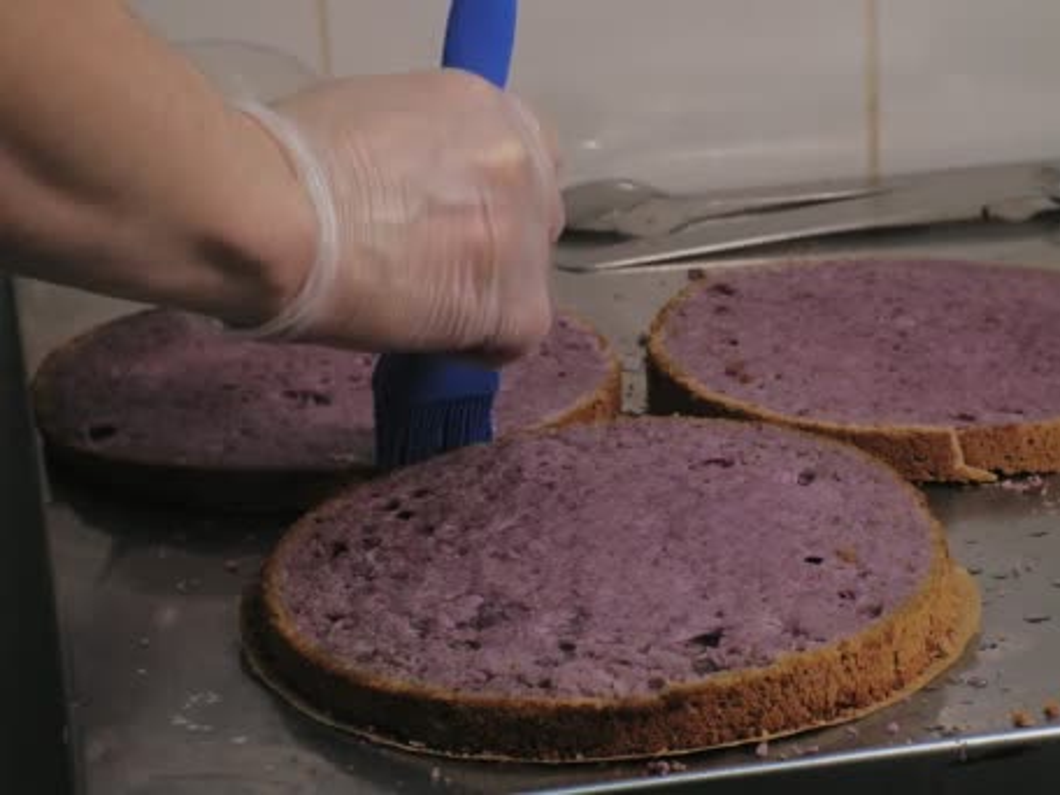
Between the point at 366,452 and the baked cake base near 668,698, the greater distance from the camera belongs to the point at 366,452.
A straight line from the baked cake base near 668,698 to the transparent plastic glove near 421,215 would be eighteen centimetres long.
The distance between the lens and the point at 1010,679 is one hundred six centimetres.
In the real scene, the point at 1010,679 and the point at 366,452 are separated by twenty-eight centimetres, point to point.
From the viewpoint of this photo, the transparent plastic glove near 421,215 is one hundred six centimetres away.
